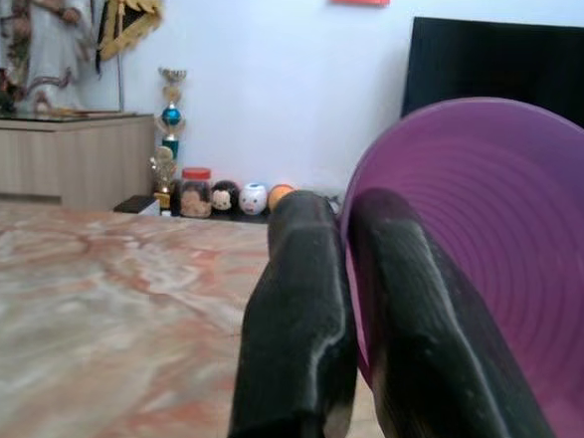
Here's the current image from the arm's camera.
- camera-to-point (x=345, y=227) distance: 3.5 in
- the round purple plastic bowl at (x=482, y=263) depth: 5.2 in
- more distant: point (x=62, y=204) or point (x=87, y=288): point (x=62, y=204)
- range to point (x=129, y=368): 14.5 in
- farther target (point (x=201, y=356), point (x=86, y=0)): point (x=86, y=0)
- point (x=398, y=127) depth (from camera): 3.7 in
